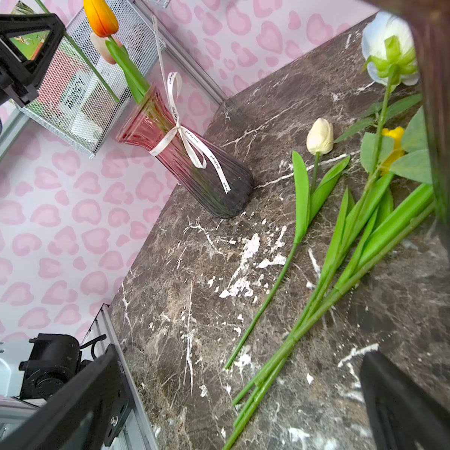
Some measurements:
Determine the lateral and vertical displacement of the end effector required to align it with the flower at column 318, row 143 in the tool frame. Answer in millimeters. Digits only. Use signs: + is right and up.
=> (+110, +29)
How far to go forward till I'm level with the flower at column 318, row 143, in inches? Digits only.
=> 11.4
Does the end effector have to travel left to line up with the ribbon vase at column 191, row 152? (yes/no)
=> Yes
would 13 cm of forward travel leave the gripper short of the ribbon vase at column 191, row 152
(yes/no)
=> Yes
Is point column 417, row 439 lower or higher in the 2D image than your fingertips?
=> Lower
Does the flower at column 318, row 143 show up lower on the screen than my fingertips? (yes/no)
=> No
